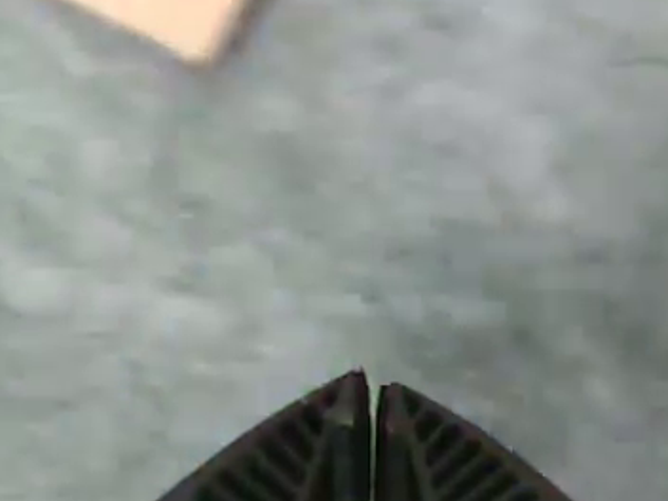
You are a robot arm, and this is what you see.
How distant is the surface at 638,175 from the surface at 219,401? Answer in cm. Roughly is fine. 8 cm
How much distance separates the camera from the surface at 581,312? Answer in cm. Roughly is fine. 15 cm
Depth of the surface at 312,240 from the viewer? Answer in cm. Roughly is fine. 15 cm
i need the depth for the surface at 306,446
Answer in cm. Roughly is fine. 11 cm
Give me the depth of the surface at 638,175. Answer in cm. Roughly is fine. 15 cm
